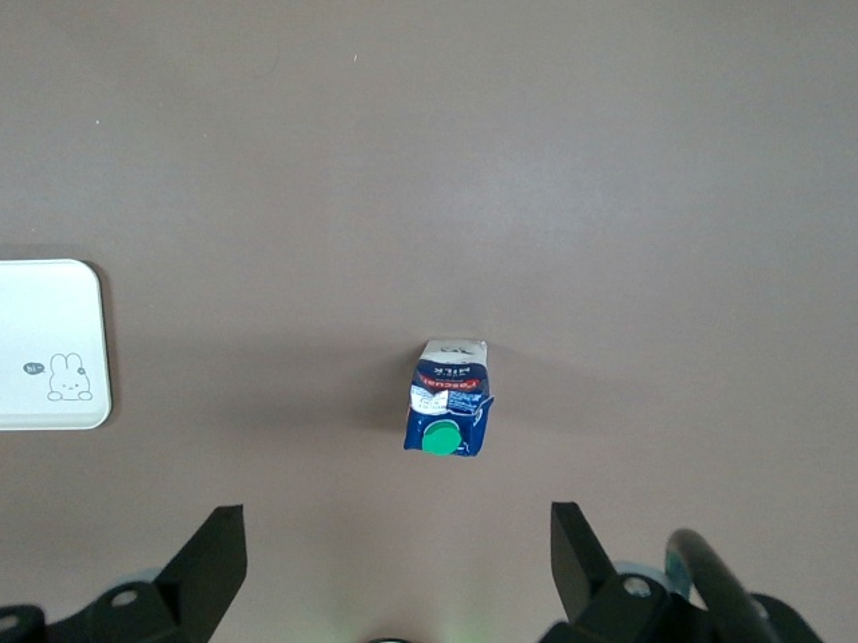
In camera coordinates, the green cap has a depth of four hundred fifty-eight millimetres.
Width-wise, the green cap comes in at thirty-two millimetres.
